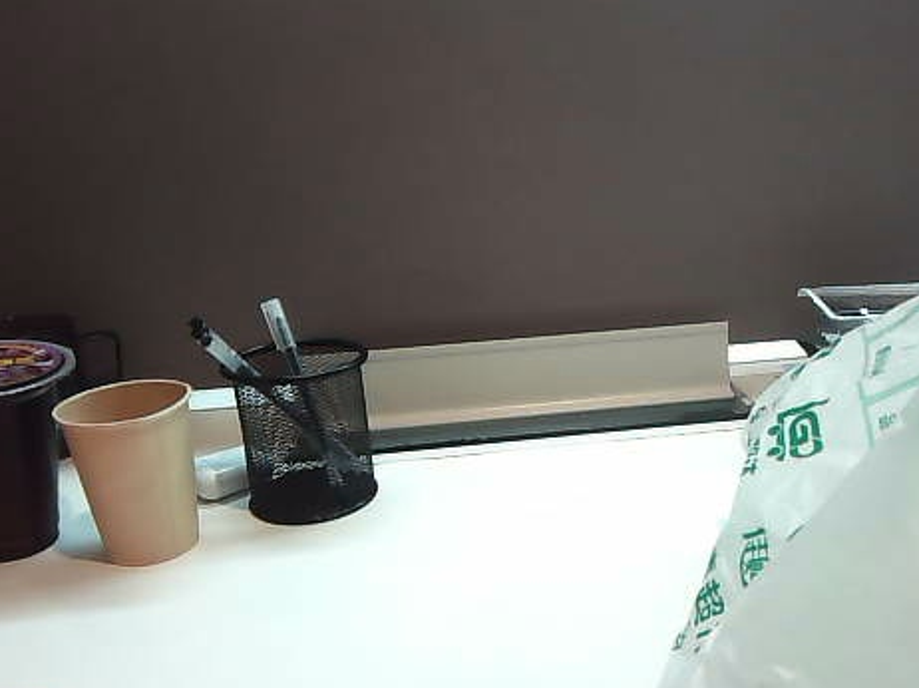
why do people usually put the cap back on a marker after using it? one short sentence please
it keeps the ink from drying out.
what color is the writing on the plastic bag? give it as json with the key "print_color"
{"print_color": "green"}
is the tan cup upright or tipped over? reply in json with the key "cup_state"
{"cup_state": "upright"}
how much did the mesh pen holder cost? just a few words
can't tell from the photo
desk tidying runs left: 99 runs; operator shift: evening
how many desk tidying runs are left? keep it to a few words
99 runs
Along its longest axis, how long is the paper cup at (126,472)? Use a full sentence.
Taking its longest dimension, the paper cup at (126,472) measures about 11.0 cm.
